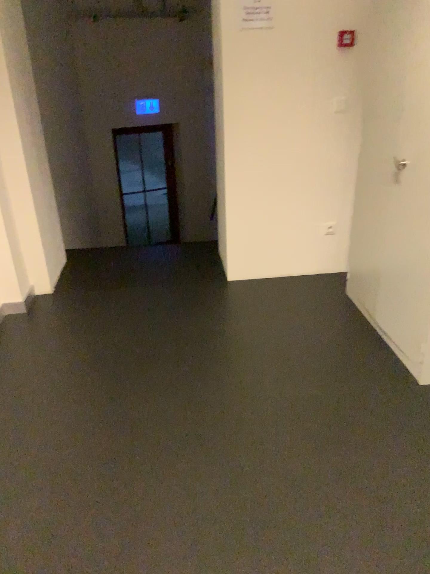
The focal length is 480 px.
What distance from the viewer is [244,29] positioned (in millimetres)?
2730

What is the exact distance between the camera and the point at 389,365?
94.1 inches

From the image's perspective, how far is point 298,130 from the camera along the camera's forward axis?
118 inches

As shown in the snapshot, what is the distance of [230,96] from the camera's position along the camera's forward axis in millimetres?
2879

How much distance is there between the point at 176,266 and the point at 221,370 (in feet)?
4.67

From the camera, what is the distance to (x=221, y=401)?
7.20 ft

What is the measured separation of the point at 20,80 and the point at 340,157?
2.03m

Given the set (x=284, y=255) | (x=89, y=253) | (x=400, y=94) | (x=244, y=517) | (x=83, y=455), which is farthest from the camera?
(x=89, y=253)

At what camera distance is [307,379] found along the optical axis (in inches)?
91.3

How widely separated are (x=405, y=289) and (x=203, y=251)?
6.55ft

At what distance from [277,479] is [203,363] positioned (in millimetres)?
819

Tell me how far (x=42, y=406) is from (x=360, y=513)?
143 cm

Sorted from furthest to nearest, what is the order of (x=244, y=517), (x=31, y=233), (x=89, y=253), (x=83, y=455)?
(x=89, y=253) > (x=31, y=233) > (x=83, y=455) > (x=244, y=517)

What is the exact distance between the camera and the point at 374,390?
7.27 ft

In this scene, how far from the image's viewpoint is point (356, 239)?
9.71 feet

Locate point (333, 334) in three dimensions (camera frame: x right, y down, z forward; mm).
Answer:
(675, 301, 2686)

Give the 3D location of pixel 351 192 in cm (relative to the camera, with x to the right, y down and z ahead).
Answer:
(90, -57, 311)

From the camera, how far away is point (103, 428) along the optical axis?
205 cm

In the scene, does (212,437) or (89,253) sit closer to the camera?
(212,437)

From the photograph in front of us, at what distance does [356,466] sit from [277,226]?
1.81 metres

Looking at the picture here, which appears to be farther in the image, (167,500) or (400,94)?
(400,94)

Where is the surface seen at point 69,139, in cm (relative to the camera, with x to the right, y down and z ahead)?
(-140, -137, 462)
